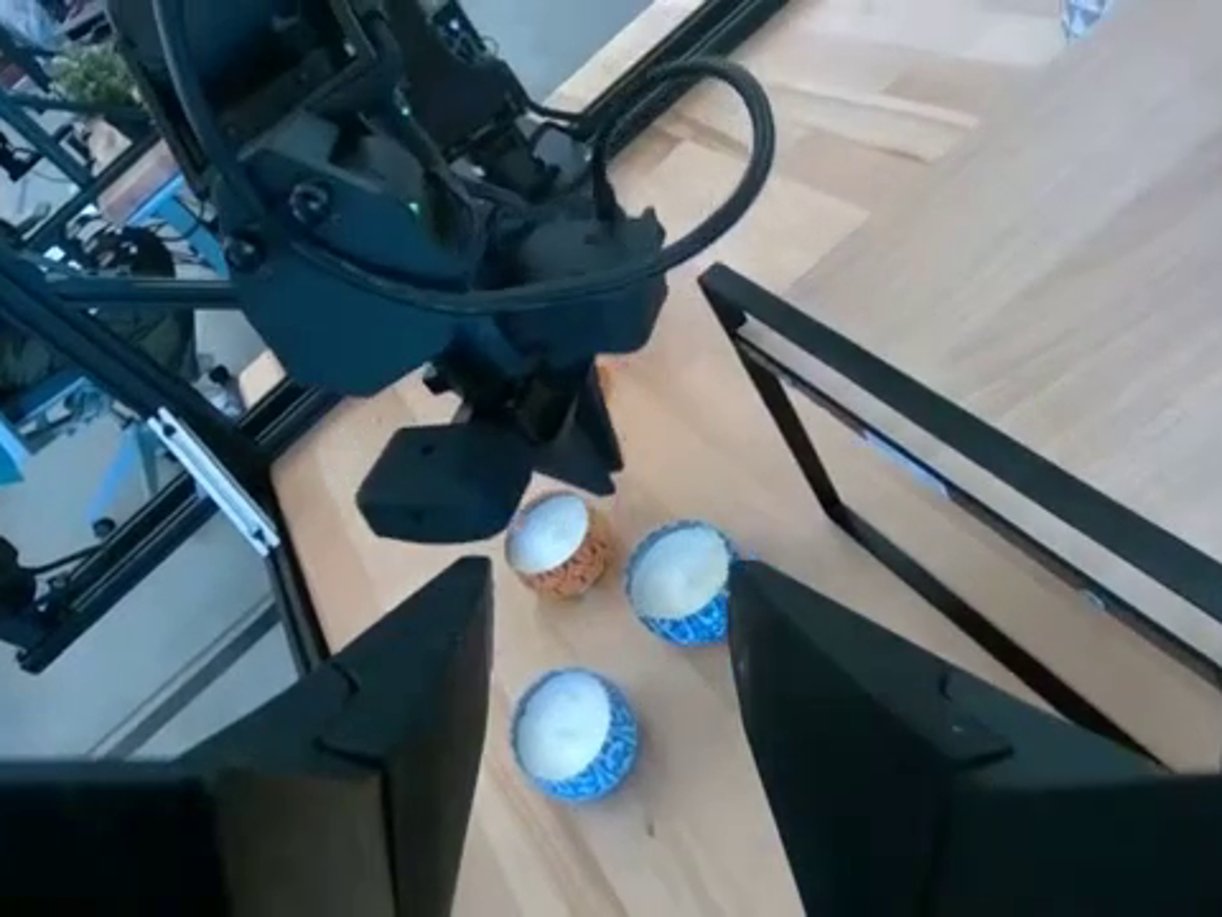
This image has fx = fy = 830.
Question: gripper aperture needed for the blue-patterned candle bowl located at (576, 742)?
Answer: ~6.6 centimeters

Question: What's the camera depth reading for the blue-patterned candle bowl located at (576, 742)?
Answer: ~39.9 centimeters

